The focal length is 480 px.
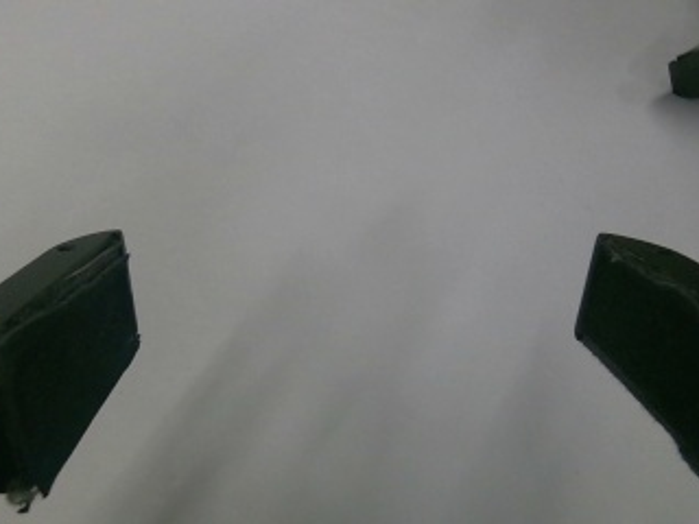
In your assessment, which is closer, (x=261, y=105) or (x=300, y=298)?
(x=300, y=298)

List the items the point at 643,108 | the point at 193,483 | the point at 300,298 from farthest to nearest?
the point at 643,108 > the point at 300,298 > the point at 193,483

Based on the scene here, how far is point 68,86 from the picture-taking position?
0.174 metres

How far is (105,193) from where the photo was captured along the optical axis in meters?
0.160

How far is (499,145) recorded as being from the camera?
0.186 metres

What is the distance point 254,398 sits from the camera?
143 mm

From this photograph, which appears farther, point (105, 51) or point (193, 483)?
point (105, 51)

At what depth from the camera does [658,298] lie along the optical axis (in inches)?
3.01

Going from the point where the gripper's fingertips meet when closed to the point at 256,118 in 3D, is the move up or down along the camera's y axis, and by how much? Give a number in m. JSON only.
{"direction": "up", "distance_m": 0.056}

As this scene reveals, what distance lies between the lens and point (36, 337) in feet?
0.203

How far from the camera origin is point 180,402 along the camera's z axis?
0.459 feet

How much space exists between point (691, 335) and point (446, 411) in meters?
0.088

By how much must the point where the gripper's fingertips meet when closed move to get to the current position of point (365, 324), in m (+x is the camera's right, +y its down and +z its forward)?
(0.001, 0.018, 0.043)

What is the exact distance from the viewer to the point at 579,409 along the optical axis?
0.154m

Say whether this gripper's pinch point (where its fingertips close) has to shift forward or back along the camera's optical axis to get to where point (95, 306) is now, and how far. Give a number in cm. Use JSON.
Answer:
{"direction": "back", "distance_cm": 3.7}

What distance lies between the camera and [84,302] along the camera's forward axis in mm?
72

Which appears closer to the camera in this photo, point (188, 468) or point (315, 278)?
point (188, 468)

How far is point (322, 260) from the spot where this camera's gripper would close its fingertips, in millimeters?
51

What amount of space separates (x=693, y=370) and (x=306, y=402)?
10.1 cm

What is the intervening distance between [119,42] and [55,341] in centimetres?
16.2

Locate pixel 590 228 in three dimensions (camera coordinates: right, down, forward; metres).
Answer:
(0.088, -0.012, 0.178)

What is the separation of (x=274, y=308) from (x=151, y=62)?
112 millimetres

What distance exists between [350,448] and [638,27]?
0.219 metres

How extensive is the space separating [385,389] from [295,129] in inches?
3.92

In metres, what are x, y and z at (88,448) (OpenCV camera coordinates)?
(-0.075, 0.054, 0.132)

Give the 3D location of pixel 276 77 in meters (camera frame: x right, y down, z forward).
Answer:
(-0.029, -0.073, 0.186)

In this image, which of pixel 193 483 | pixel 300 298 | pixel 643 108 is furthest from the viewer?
pixel 643 108
